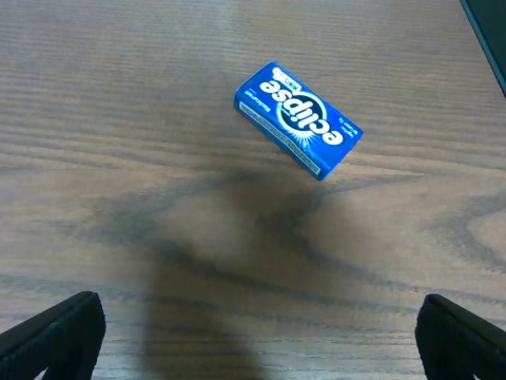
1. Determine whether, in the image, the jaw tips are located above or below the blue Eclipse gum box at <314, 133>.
The jaw tips appear below the blue Eclipse gum box at <314, 133> in the image.
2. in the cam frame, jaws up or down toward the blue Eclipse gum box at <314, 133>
Direction: up.
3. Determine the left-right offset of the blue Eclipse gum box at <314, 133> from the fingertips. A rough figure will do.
Probably 35 millimetres right.
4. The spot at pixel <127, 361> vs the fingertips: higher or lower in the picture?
The spot at pixel <127, 361> is lower in the picture.
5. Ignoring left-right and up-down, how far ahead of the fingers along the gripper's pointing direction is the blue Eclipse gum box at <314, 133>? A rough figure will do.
Around 130 millimetres to go.
